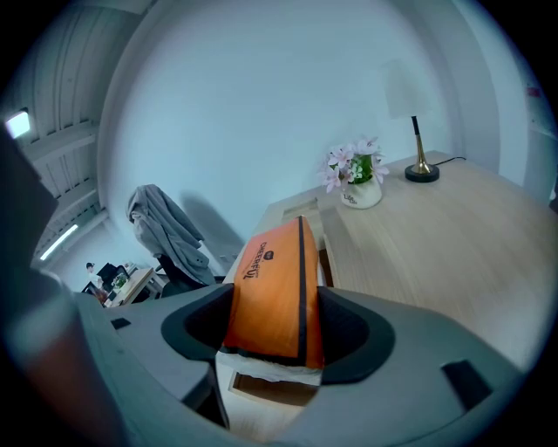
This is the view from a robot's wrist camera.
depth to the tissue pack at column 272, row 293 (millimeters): 84
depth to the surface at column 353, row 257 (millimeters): 237
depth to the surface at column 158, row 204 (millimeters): 640
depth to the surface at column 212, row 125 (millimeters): 580
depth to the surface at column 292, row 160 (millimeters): 603
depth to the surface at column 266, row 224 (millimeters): 552
